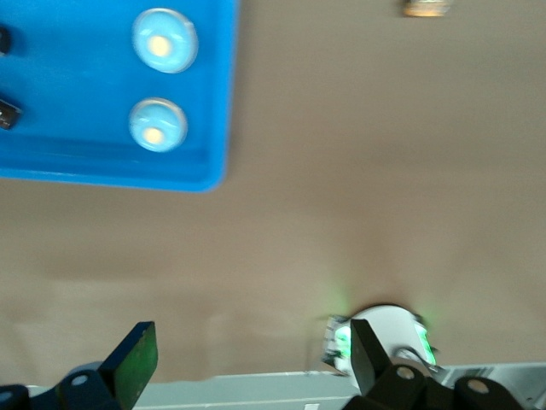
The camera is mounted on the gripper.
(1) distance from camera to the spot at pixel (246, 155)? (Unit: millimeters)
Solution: 457
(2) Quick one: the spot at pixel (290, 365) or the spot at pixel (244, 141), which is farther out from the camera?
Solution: spot at pixel (290, 365)
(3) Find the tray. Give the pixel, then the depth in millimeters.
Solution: (214, 102), 409 millimeters
